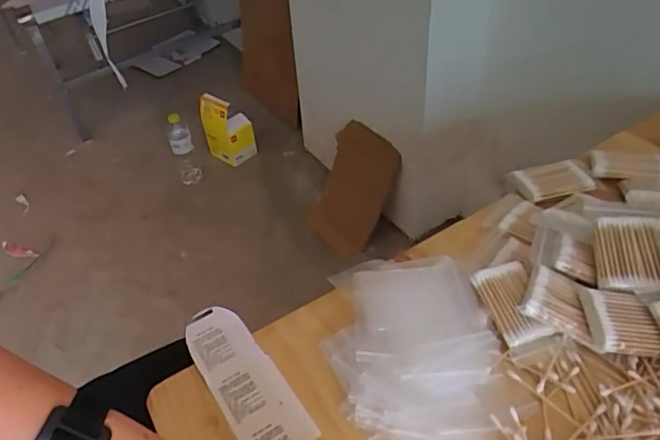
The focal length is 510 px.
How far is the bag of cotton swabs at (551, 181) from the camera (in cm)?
58.8
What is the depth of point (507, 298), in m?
0.46
